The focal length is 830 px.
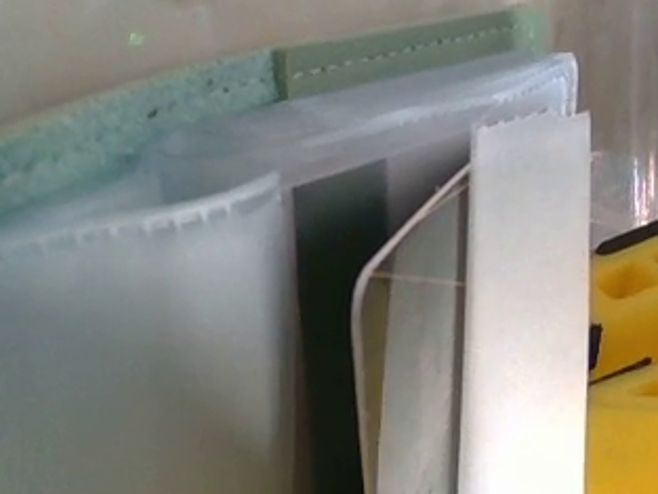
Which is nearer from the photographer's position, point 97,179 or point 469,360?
point 97,179

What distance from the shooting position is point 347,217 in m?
0.081

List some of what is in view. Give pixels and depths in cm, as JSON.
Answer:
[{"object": "thin credit card", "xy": [408, 402], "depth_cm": 9.0}]

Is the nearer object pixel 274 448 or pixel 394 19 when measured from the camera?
pixel 274 448

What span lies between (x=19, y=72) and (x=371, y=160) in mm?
32

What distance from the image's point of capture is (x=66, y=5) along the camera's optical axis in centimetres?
6.9

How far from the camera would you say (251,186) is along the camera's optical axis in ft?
0.232

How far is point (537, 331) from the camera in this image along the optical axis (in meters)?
0.098

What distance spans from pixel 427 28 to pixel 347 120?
1.54 inches

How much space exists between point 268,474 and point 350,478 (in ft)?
0.046

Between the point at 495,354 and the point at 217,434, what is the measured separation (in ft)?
0.123

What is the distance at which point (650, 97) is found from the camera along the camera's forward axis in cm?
21.4

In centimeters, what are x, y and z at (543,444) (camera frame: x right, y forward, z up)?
(2.7, 10.2, -2.5)

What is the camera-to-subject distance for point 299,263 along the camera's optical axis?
7.7 cm

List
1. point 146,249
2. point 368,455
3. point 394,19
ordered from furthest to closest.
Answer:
1. point 394,19
2. point 368,455
3. point 146,249

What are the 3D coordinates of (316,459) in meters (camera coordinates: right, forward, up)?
(-0.001, 0.082, -0.021)

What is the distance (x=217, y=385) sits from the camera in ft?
0.231

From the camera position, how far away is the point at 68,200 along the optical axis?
0.221ft
